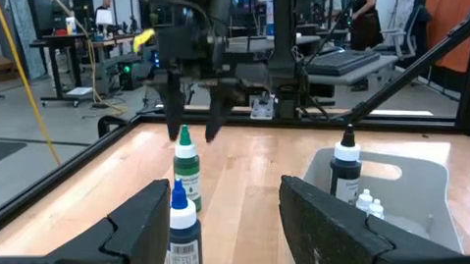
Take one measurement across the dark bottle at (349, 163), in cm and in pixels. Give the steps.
Physical span: about 2.9 cm
Edge pixels: (331, 163), (361, 164)
Span in pixels = sqrt((361 - 331)^2 + (164 - 163)^2) = 30 px
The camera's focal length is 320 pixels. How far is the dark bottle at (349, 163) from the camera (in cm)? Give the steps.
Distance = focal length * physical span / span in pixels = 320 * 2.9 / 30 = 30.9 cm
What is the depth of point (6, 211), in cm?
43.3
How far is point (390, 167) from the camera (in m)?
0.43
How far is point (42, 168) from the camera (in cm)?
262.7
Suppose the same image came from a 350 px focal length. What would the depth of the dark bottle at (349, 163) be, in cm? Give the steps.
Distance = focal length * physical span / span in pixels = 350 * 2.9 / 30 = 33.8 cm
